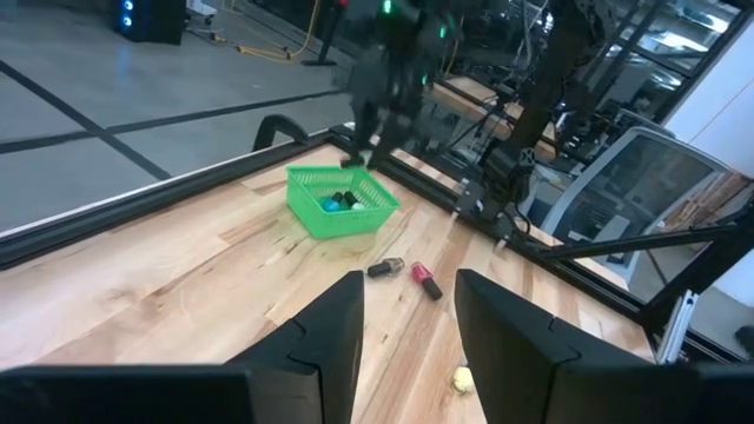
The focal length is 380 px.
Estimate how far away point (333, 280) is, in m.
0.485
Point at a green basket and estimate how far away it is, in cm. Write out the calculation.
Pixel: (315, 181)
Edge pixels: (289, 202), (398, 202)
Apparent size = 398 - 289 = 109 px
True size ≈ 16.8 cm
Depth = focal length * true size / apparent size = 380 * 16.8 / 109 = 58.6 cm
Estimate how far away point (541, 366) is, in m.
0.061
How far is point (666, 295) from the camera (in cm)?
69.5
